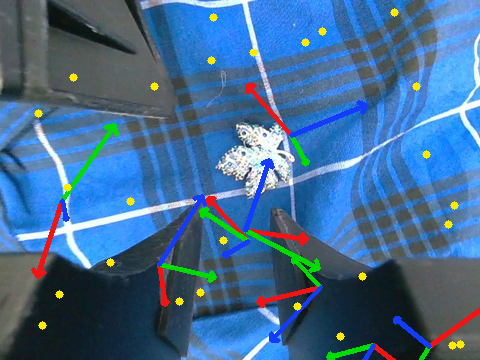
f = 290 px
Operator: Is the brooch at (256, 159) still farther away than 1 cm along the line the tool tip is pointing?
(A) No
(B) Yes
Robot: (B)
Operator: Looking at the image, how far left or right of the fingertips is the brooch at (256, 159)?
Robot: right 1.1 cm
